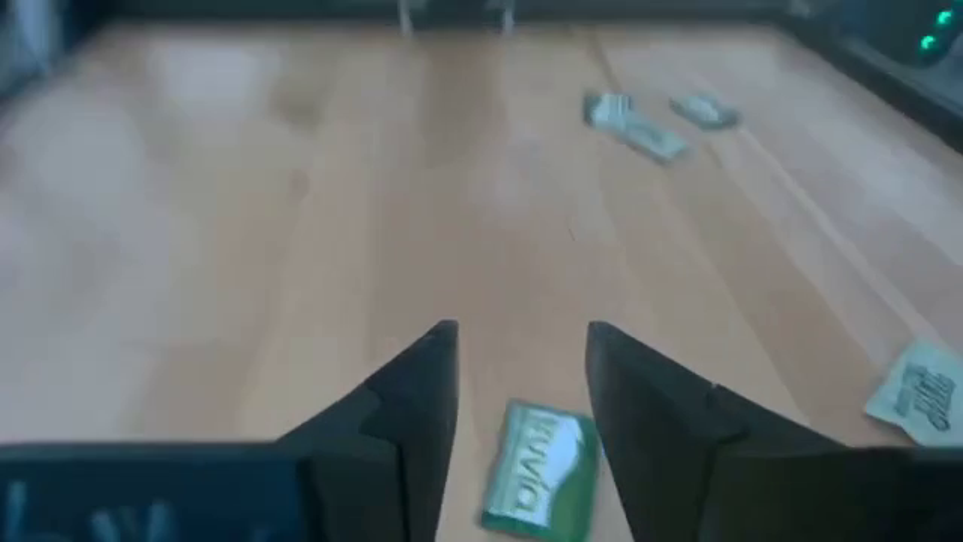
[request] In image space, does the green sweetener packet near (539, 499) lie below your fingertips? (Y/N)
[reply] Y.
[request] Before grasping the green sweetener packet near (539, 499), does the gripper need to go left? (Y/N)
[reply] N.
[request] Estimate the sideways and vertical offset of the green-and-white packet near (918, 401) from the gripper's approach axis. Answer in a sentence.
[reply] The sideways and vertical offset from the gripper's axis to the green-and-white packet near (918, 401) is 18.4 centimetres right and 7.3 centimetres down.
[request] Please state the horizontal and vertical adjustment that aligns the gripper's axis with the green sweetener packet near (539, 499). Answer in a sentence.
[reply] To line the gripper up with the green sweetener packet near (539, 499) in its own frame, it should move 1.1 centimetres right and 8.4 centimetres down.
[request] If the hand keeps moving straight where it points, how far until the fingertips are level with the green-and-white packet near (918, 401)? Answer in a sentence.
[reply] The approach depth from the fingertips to the green-and-white packet near (918, 401) is about 8.5 centimetres.
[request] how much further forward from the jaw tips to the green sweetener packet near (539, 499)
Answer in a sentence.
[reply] For the fingertips to be even with the green sweetener packet near (539, 499), the arm must advance 4.1 centimetres.
